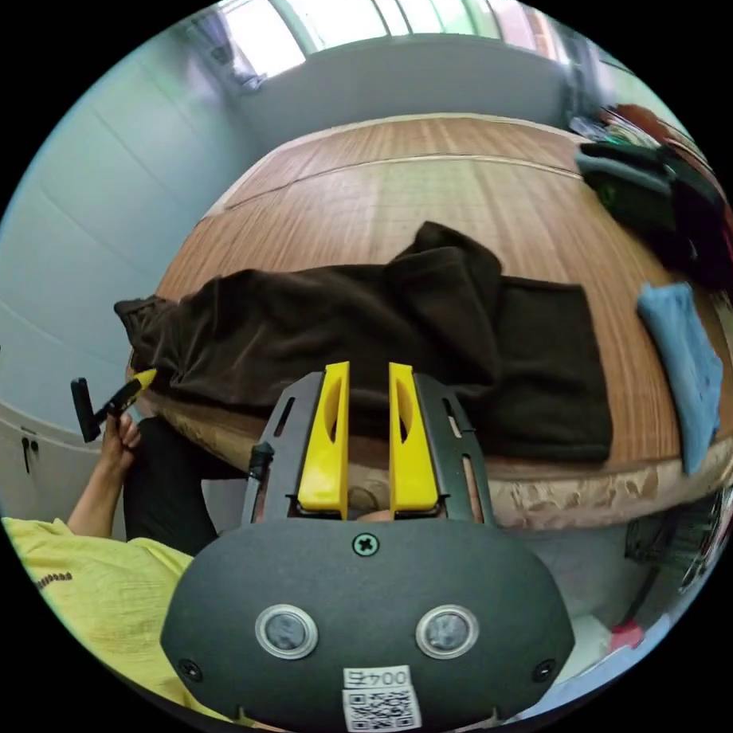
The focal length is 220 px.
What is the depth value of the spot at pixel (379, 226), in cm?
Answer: 44.9 cm
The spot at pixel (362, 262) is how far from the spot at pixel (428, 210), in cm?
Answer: 21.6 cm
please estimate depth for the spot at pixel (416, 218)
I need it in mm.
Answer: 434 mm
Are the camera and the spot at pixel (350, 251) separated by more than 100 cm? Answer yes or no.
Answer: no
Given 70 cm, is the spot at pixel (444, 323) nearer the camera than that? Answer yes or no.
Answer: yes
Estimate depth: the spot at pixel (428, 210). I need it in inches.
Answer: 17.1 in
